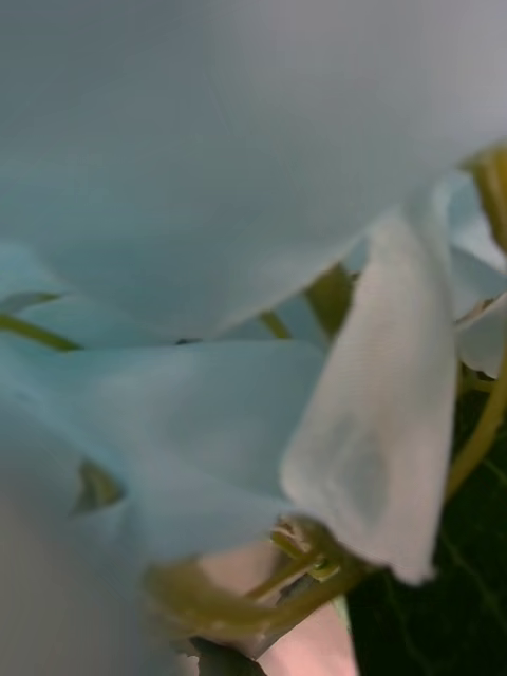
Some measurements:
The camera is separated from the spot at pixel <261, 664> by 5.0 inches.
The range from the camera to the spot at pixel <254, 659> is 4.9 inches.
The distance from the camera to the spot at pixel <284, 668> is 5.0 inches.
The distance from the spot at pixel <341, 674> to the spot at pixel <261, 664> is 1.1 inches.
The spot at pixel <341, 674> lies at roughly 5.1 inches from the camera.
Straight-line distance, the spot at pixel <254, 659> to the spot at pixel <284, 668>: 0.4 inches.
